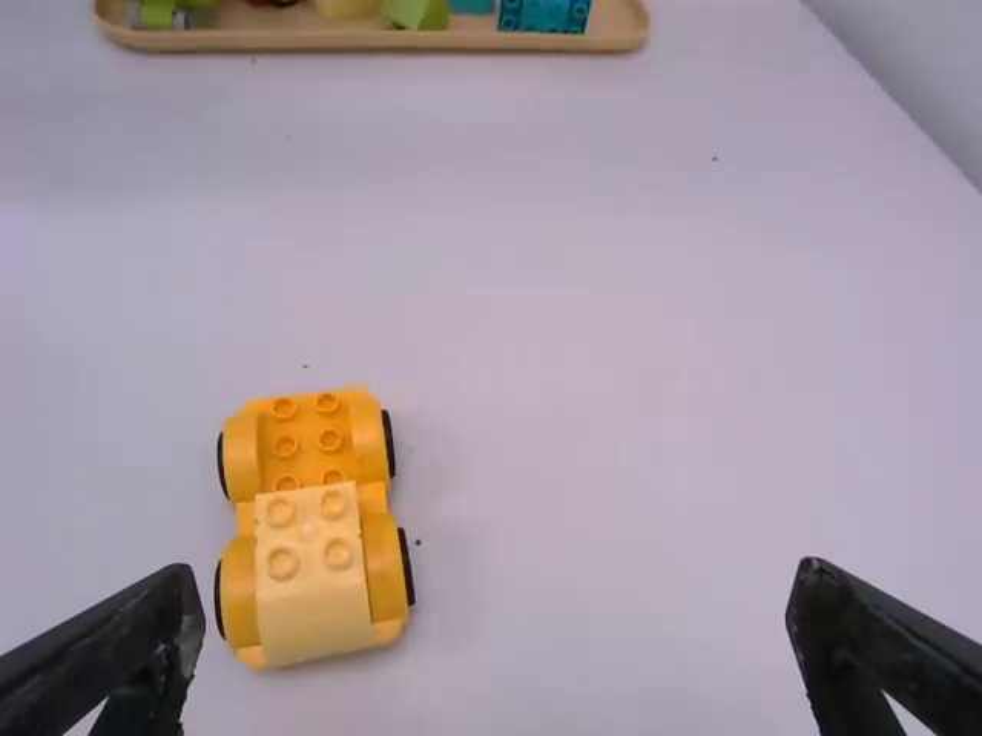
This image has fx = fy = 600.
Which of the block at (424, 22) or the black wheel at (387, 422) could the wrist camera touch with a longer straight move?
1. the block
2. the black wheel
1. the block
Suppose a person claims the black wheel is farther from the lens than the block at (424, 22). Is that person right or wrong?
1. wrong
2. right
1. wrong
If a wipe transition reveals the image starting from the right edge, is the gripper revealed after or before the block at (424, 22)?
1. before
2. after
1. before
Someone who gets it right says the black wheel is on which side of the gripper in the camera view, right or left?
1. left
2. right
1. left
